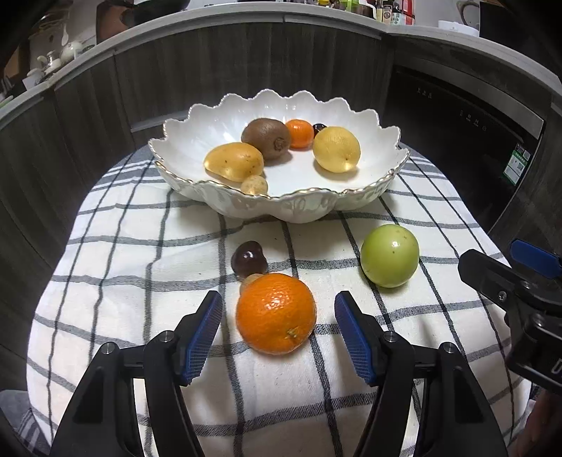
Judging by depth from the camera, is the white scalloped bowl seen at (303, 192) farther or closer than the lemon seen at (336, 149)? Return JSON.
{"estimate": "closer"}

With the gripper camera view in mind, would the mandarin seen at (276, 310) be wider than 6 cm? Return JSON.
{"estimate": false}

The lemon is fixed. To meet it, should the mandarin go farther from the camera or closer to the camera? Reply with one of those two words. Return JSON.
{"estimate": "farther"}

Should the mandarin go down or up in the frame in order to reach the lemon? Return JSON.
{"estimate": "up"}

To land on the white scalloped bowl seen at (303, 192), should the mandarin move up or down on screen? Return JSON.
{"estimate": "up"}

